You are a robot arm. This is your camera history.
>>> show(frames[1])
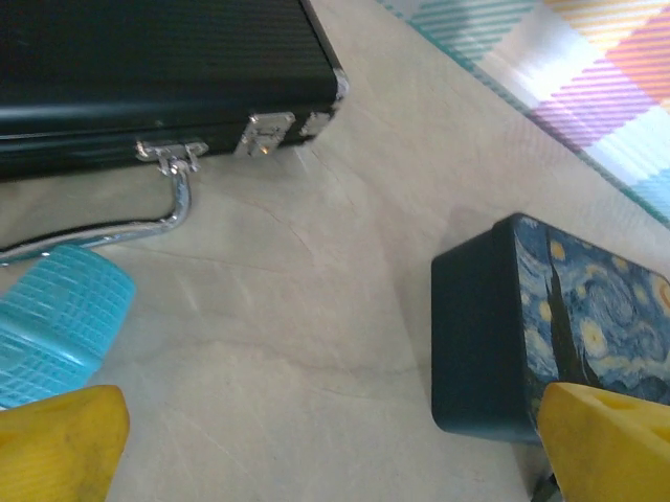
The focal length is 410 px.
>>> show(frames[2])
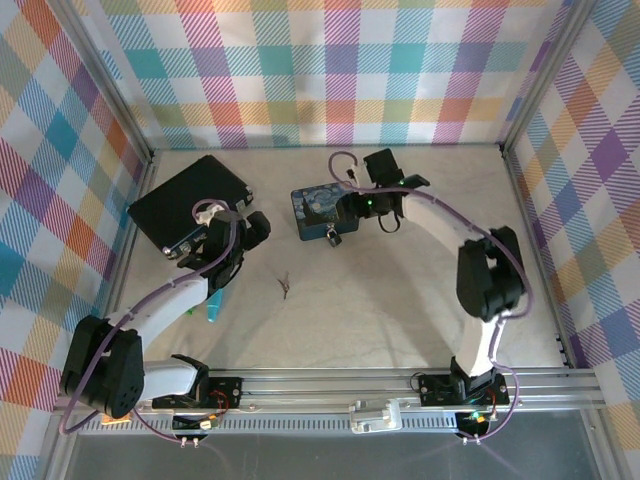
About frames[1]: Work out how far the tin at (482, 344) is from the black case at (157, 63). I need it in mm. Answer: 222 millimetres
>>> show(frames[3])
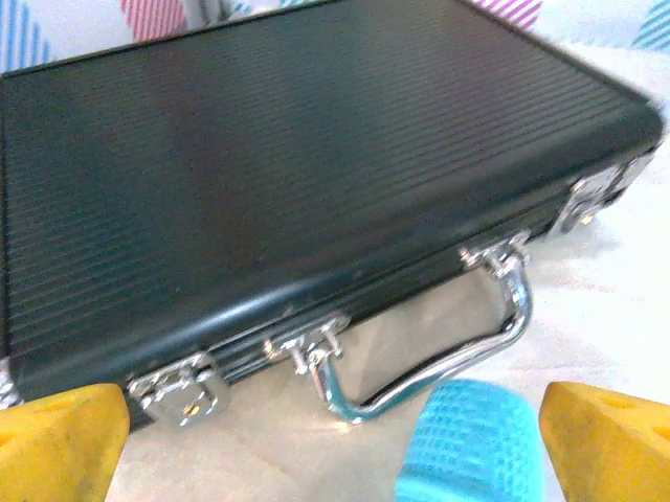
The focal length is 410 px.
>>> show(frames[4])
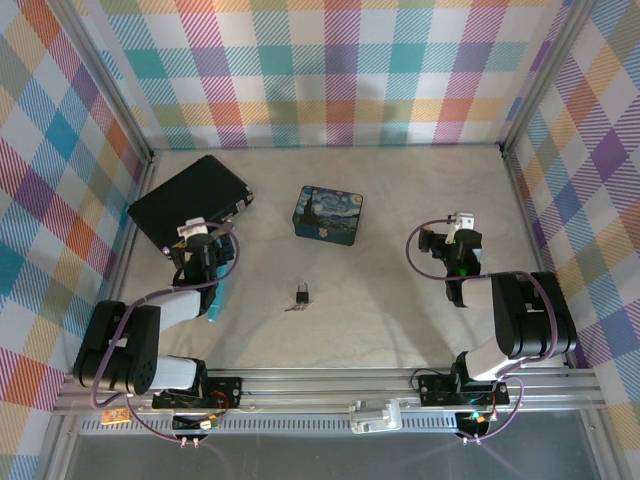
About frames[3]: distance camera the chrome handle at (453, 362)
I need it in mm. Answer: 174 millimetres
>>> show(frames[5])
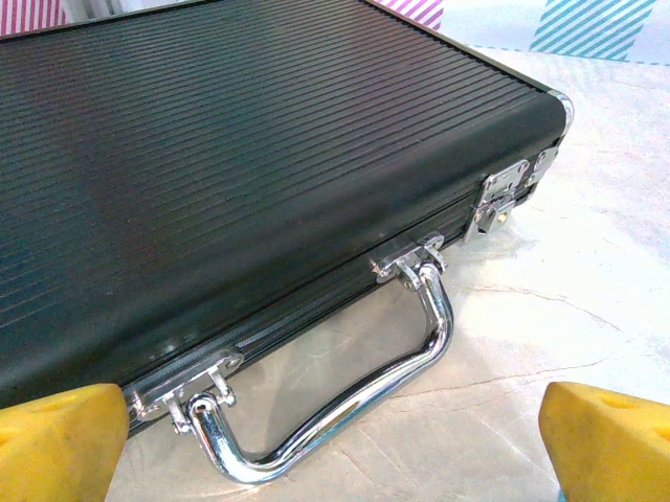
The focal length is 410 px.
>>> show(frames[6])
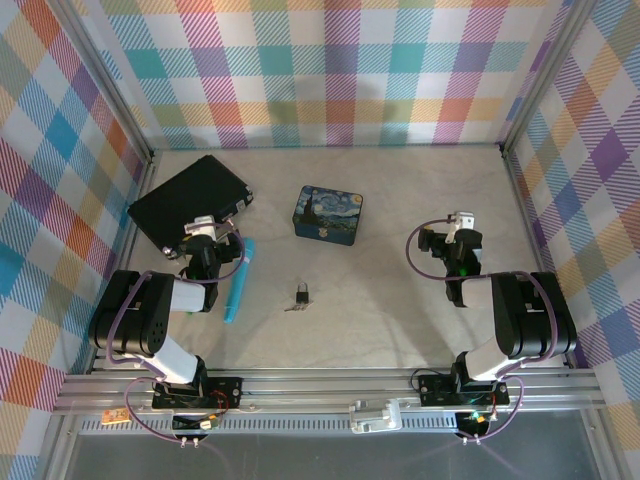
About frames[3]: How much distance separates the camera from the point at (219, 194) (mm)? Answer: 161 millimetres
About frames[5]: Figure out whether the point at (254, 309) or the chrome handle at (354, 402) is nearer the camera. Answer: The point at (254, 309)
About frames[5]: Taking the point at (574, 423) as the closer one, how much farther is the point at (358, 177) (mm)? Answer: 60 millimetres
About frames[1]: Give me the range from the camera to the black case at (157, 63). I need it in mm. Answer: 181 millimetres
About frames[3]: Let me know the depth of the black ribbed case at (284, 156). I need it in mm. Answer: 174 millimetres
